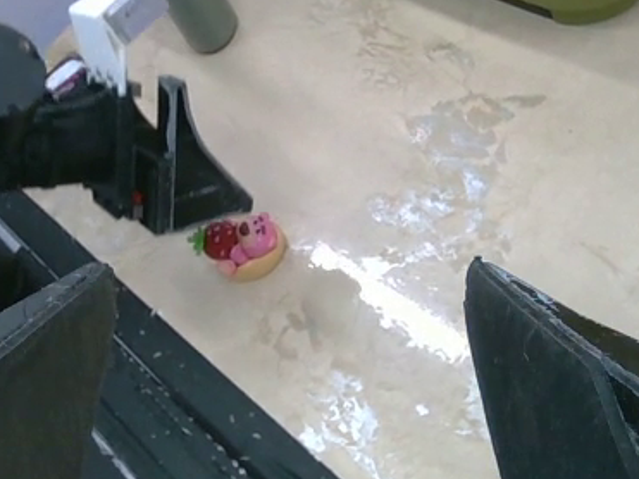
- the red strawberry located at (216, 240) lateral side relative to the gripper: Left
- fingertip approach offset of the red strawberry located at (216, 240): 9 in
